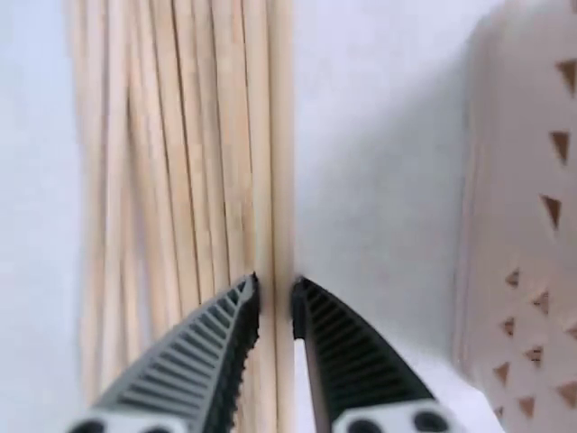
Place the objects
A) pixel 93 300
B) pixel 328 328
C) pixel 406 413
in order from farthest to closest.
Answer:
pixel 93 300 > pixel 328 328 > pixel 406 413

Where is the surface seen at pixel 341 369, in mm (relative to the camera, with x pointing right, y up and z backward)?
(14, -37, -96)

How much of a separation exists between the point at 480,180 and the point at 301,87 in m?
0.065

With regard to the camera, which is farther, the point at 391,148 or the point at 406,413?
the point at 391,148

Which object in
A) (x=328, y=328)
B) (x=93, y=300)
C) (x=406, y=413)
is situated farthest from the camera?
(x=93, y=300)

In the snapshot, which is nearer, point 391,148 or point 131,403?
point 131,403

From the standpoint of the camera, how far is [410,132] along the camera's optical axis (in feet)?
0.432

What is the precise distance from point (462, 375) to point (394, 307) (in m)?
0.039

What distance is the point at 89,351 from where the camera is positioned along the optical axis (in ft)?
0.516

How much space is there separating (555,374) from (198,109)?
119 millimetres

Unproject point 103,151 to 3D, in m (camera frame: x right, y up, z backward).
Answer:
(-0.059, 0.020, -0.136)

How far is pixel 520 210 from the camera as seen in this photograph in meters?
0.109

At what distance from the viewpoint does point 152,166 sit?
13.7cm

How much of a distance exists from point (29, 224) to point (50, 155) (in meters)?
0.027

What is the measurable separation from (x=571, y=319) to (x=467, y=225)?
0.054m

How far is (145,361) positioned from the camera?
9.4 cm

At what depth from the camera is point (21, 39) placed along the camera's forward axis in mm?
128

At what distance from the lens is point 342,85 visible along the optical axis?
0.420ft

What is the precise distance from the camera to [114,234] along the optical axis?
0.143 metres

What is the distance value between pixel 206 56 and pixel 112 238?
0.069 m

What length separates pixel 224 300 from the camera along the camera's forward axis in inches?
4.76

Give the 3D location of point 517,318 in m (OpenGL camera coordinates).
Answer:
(0.063, -0.028, -0.110)

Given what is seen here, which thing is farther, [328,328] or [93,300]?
[93,300]
